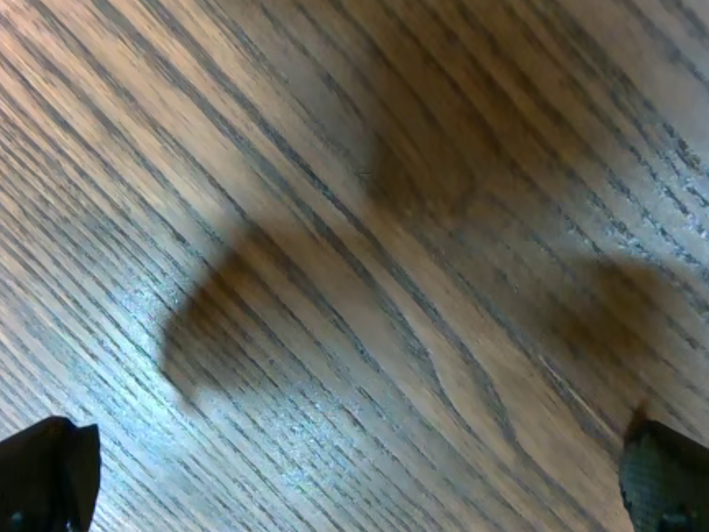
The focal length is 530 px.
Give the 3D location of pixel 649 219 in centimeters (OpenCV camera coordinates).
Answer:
(4.7, -0.7, 8.6)

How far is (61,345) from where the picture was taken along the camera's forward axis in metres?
0.112

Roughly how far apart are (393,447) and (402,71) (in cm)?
7.0

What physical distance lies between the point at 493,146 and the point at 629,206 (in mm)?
24

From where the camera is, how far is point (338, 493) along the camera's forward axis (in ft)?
0.366

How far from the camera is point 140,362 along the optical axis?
110mm

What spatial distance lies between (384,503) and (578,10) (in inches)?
3.79

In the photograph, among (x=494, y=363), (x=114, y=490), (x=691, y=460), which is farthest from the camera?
(x=114, y=490)

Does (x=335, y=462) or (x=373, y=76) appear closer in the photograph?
(x=373, y=76)

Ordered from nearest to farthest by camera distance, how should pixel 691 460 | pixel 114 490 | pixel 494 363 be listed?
pixel 691 460
pixel 494 363
pixel 114 490

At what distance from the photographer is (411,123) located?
8.7cm

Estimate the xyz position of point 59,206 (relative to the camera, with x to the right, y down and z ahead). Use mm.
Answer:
(-57, -12, 102)

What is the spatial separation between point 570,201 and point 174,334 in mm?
77

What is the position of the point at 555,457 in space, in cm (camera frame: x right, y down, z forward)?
(3.8, 3.6, 10.1)

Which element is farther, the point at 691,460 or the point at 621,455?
the point at 621,455

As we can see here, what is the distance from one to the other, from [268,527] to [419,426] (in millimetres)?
44

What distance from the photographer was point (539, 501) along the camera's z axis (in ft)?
0.342

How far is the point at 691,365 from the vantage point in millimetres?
92

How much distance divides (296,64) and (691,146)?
6.3 cm

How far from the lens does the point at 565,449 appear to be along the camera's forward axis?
100mm

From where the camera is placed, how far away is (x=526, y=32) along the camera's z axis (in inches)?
3.17

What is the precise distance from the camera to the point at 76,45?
92mm

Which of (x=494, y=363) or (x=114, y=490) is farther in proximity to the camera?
(x=114, y=490)
